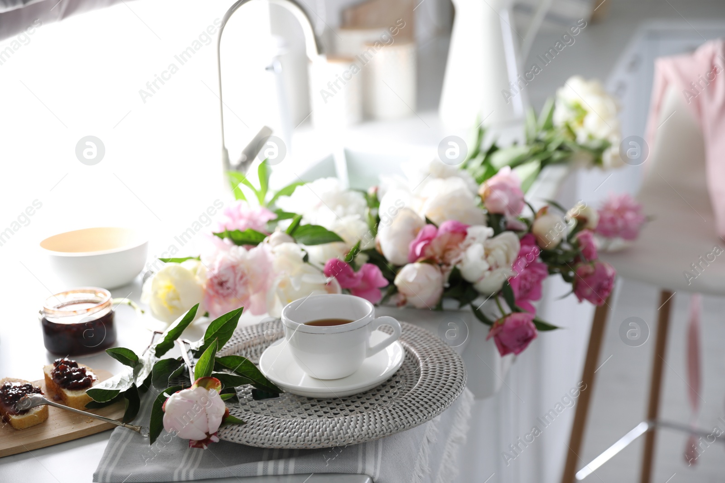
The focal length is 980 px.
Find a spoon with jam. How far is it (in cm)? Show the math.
Position in the image: (42, 400)
Edge pixels: (20, 399), (148, 431)
Size in the image = √((148 − 20)² + (431 − 399)²) = 132 px
Actual size ≈ 13.2 cm
Depth = focal length × actual size / size in the image = 980 × 13.2 / 132 = 98.0 cm
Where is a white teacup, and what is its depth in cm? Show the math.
Position in the image: (333, 339)
Edge pixels: (285, 334), (399, 333)
Size in the image = √((399 − 285)² + (334 − 333)²) = 114 px
Actual size ≈ 11.8 cm
Depth = focal length × actual size / size in the image = 980 × 11.8 / 114 = 101.4 cm
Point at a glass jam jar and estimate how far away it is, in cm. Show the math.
Position in the image: (78, 322)
Edge pixels: (43, 333), (113, 311)
Size in the image = √((113 − 43)² + (333 − 311)²) = 73 px
Actual size ≈ 8.6 cm
Depth = focal length × actual size / size in the image = 980 × 8.6 / 73 = 115.5 cm
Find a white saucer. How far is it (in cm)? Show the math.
Position in the image: (331, 388)
Edge pixels: (264, 374), (398, 368)
Size in the image = √((398 − 264)² + (374 − 368)²) = 134 px
Actual size ≈ 14.1 cm
Depth = focal length × actual size / size in the image = 980 × 14.1 / 134 = 103.1 cm
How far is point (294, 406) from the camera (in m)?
0.984
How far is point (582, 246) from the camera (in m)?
1.305
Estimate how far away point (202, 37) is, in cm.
177.1
